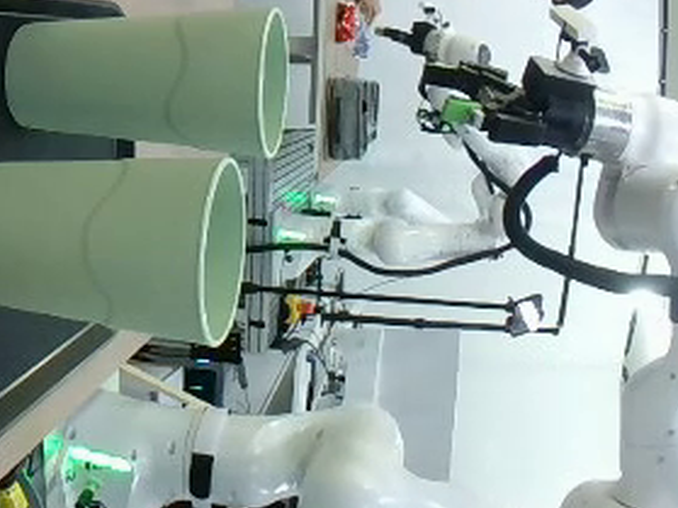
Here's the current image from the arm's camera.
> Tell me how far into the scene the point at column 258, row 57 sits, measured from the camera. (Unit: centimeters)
Around 43.8 cm.
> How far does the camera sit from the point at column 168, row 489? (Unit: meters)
Around 0.912 m.
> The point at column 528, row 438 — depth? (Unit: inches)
Around 140.3 in.
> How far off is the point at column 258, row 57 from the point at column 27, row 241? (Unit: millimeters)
Around 157 mm.
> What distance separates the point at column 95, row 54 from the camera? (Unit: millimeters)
Around 444 mm.
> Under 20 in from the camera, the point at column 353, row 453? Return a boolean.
False
